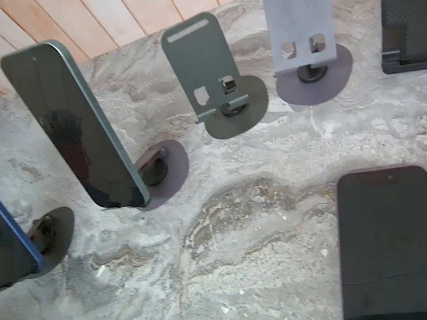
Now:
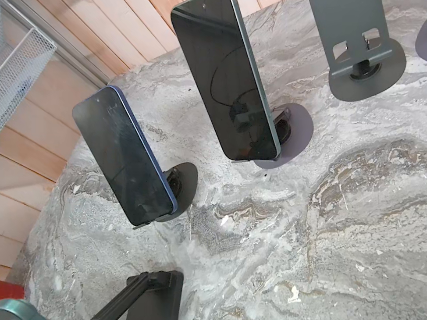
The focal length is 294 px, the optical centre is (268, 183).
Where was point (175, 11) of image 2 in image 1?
[3, 62]
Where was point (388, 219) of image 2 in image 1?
[249, 258]
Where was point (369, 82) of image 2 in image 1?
[239, 120]
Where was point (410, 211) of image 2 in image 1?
[267, 248]
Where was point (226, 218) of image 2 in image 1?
[102, 268]
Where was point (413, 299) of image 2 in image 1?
out of view
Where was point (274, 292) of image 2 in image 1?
out of view
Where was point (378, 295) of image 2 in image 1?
out of view
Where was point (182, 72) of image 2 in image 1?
hidden
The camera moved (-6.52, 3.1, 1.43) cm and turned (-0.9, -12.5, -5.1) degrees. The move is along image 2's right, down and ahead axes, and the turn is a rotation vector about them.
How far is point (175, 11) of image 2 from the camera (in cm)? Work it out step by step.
Same point in image 1: (3, 62)
Lens distortion: small, but non-square pixels can throw off triangulation
Depth ≈ 25.9 cm
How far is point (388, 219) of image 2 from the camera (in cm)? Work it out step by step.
Same point in image 1: (249, 258)
Lens distortion: small, but non-square pixels can throw off triangulation
Depth ≈ 24.6 cm
